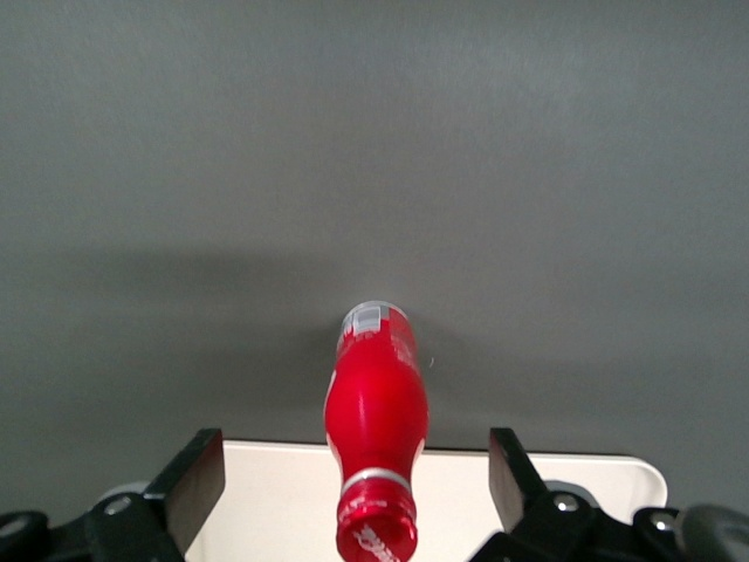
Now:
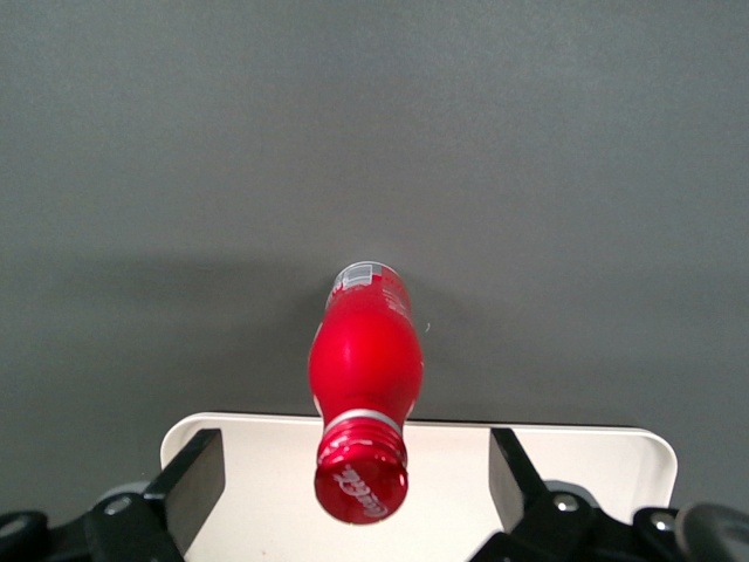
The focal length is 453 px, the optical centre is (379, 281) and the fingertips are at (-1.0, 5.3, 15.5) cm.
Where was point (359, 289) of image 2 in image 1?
[369, 337]
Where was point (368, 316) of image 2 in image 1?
[378, 369]
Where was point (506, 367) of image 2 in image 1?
[505, 398]
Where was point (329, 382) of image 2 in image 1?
[345, 438]
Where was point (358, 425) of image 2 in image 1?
[374, 486]
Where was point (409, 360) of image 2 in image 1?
[416, 414]
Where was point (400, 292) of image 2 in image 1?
[407, 335]
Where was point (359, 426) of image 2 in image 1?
[375, 487]
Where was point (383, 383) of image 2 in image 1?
[394, 441]
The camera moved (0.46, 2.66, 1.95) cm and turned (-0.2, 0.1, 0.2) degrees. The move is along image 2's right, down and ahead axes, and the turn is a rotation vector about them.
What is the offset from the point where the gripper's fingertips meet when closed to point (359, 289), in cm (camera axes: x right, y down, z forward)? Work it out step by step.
In image 1: (369, 337)
Lens distortion: small
Corrected for the turn = (369, 337) rotated by (0.2, -0.1, -0.2) degrees = (368, 335)
Parallax in y = 335 - 289 = 46 px
Pixels from centre = 335 - 281 = 54 px
Depth = (focal length * move down - pixels from centre * move ahead) / parallax = (453 * 2.66 - 54 * 1.95) / 46 = (1204.98 - 105.3) / 46 = 1099.68 / 46 = 23.9 cm
Right of the camera = (x - centre x) * depth / focal length = (359 - 379) * 23.9 / 453 = -1.1 cm
Down from the camera = (y - centre y) * depth / focal length = (289 - 281) * 23.9 / 453 = 0.4 cm
Offset = (right, down, depth) - fingertips = (-1.1, 0.4, 23.9) - (-1.0, 5.3, 15.5) = (-0.1, -4.9, 8.4) cm
Between the fingers? no
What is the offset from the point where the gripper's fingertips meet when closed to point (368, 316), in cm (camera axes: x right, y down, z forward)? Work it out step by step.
In image 1: (378, 369)
Lens distortion: small
Corrected for the turn = (378, 369) rotated by (0.2, -0.1, -0.2) degrees = (378, 367)
Parallax in y = 367 - 316 = 51 px
Pixels from centre = 367 - 281 = 86 px
Depth = (focal length * move down - pixels from centre * move ahead) / parallax = (453 * 2.66 - 86 * 1.95) / 51 = (1204.98 - 167.7) / 51 = 1037.28 / 51 = 20.3 cm
Right of the camera = (x - centre x) * depth / focal length = (368 - 379) * 20.3 / 453 = -0.5 cm
Down from the camera = (y - centre y) * depth / focal length = (316 - 281) * 20.3 / 453 = 1.6 cm
Offset = (right, down, depth) - fingertips = (-0.5, 1.6, 20.3) - (-1.0, 5.3, 15.5) = (0.5, -3.7, 4.8) cm
Between the fingers? no
